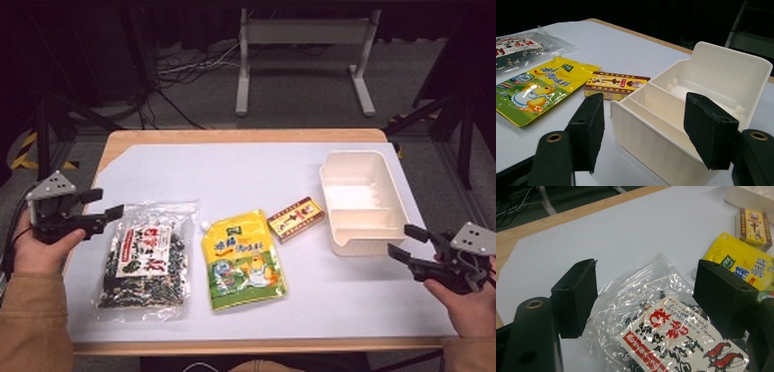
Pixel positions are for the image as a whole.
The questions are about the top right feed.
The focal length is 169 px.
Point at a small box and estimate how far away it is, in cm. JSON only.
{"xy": [616, 83], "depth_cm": 32.2}
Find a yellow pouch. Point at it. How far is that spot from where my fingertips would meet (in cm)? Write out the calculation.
Where the fingertips would meet: pixel (643, 102), depth ~ 11.2 cm
Yellow pouch: pixel (536, 91), depth ~ 30.8 cm
Ahead = object depth - fingertip depth = 30.8 - 11.2 = 19.6 cm
Right of the fingertips ~ -18.1 cm
Down from the fingertips ~ -1.0 cm
Straight-line distance = sqrt(ahead**2 + right**2 + down**2) = sqrt(19.6**2 + (-18.1)**2 + (-1.0)**2) = 26.7 cm
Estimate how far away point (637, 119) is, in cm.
16.5
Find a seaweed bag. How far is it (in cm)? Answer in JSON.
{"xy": [504, 49], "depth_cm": 41.3}
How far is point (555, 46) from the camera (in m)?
0.488
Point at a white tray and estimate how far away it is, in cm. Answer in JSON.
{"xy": [652, 131], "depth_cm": 15.7}
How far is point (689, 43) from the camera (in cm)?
222.6
